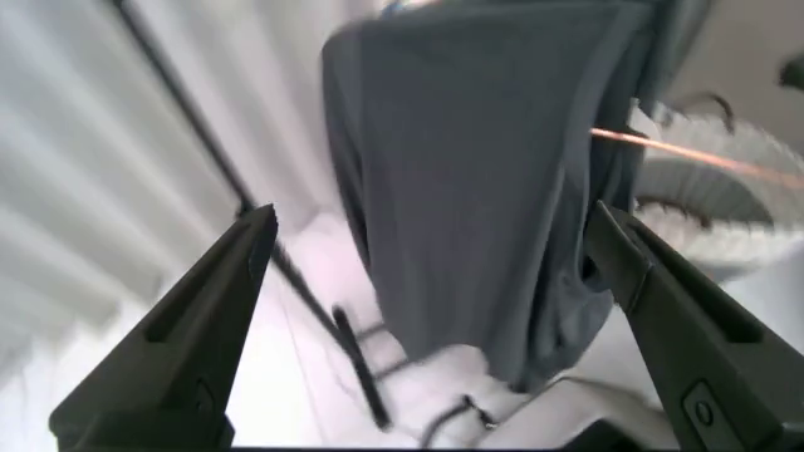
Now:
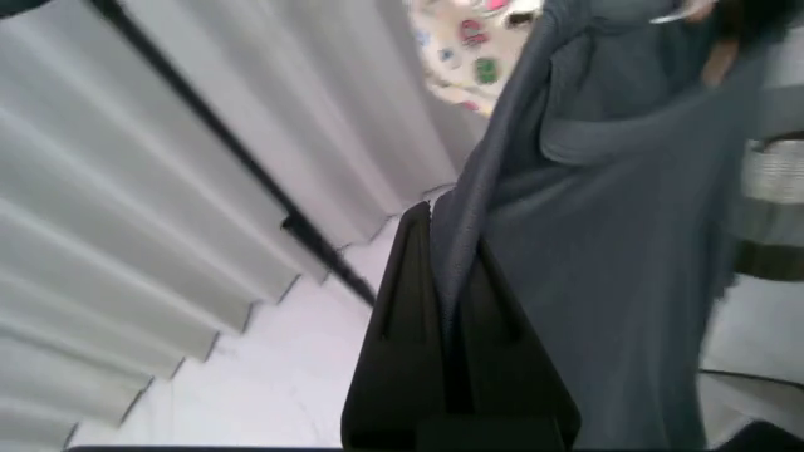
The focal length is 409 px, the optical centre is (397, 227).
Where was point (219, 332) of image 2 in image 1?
[119, 299]
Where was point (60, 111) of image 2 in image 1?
out of view
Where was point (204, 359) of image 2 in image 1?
[97, 324]
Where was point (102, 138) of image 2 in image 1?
[18, 75]
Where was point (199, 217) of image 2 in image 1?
[119, 178]
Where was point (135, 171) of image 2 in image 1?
[53, 118]
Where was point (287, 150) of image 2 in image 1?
[228, 125]
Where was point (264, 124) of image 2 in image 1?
[209, 96]
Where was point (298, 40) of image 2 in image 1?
[259, 21]
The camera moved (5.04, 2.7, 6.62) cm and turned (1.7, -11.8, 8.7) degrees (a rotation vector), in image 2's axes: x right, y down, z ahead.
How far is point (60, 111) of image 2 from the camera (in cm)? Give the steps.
In image 1: out of view, so can't triangulate
Depth by eye: about 93.6 cm
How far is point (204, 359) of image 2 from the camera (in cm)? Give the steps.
In image 1: (97, 324)
Lens distortion: small
Corrected for the turn = (97, 324) rotated by (-1.7, 11.8, -8.7) degrees = (225, 359)
Shift in x = 225 - 204 = 21 px
Pixels from centre = 225 - 397 = -172 px
Depth = (focal length * move right - pixels from centre * move ahead) / shift = (409 * 5.04 - (-172) * 6.62) / 21 = (2061.36 - (-1138.64)) / 21 = 3200 / 21 = 152.4 cm
